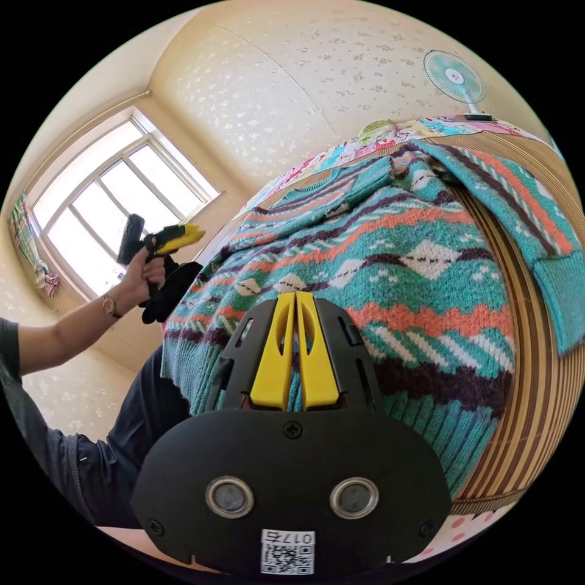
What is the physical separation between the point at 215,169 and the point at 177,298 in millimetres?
1769

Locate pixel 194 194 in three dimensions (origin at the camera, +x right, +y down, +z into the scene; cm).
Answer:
(-113.5, -118.6, 154.9)

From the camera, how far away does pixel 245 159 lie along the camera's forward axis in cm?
135.3

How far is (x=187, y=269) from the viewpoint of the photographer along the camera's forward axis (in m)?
0.546

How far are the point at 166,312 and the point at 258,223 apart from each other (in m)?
0.484

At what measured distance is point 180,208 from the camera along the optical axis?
1.469 metres

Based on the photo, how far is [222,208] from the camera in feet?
5.228

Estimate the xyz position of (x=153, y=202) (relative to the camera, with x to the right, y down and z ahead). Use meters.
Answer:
(-1.460, -1.006, 1.253)

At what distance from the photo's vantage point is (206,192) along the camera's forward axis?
158.6 centimetres

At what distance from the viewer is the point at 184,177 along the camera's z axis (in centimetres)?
141.1

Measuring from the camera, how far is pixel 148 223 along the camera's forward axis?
49.28 inches

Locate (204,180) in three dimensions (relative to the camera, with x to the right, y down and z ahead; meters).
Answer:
(-0.965, -1.286, 1.445)

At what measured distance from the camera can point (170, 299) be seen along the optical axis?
54.1 cm

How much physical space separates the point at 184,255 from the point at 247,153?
1177mm

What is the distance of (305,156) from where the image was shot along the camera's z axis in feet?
3.728
